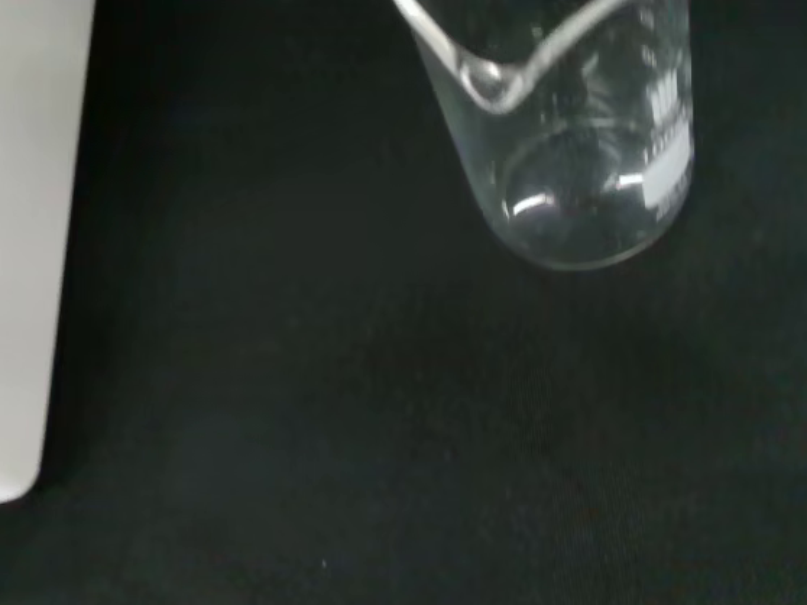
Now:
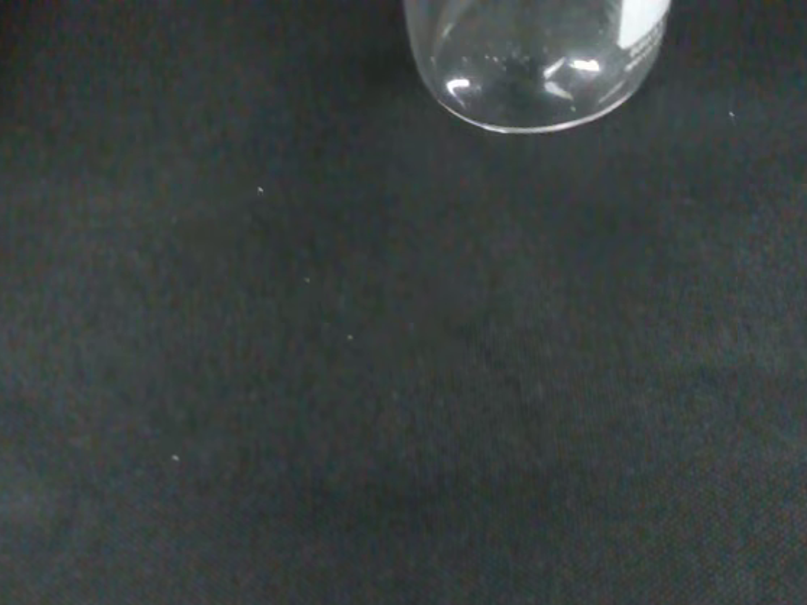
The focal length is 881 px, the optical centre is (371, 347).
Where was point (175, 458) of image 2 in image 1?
[324, 564]
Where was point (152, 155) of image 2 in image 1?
[280, 303]
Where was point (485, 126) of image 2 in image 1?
[546, 260]
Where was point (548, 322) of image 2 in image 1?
[610, 434]
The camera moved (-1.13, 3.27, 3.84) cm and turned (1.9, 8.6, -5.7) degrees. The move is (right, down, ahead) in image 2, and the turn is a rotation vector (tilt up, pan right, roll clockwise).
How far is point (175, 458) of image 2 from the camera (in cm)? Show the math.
Match in image 1: (324, 564)
Lens distortion: small
Without the rotation = (324, 564) rotated by (-1.9, -8.6, 5.7) degrees = (165, 588)
Disparity in y = 588 - 458 = 130 px
Pixels from centre = 588 - 347 = 241 px
Depth = (focal length * move down - pixels from centre * move ahead) / disparity = (881 * 3.27 - 241 * 3.84) / 130 = (2880.87 - 925.44) / 130 = 1955.43 / 130 = 15.0 cm
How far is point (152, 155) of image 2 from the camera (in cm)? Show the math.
Match in image 1: (280, 303)
Lens distortion: small
Without the rotation = (280, 303) rotated by (-1.9, -8.6, 5.7) degrees = (147, 316)
Disparity in y = 316 - 155 = 161 px
Pixels from centre = 316 - 347 = -31 px
Depth = (focal length * move down - pixels from centre * move ahead) / disparity = (881 * 3.27 - (-31) * 3.84) / 161 = (2880.87 - (-119.04)) / 161 = 2999.91 / 161 = 18.6 cm
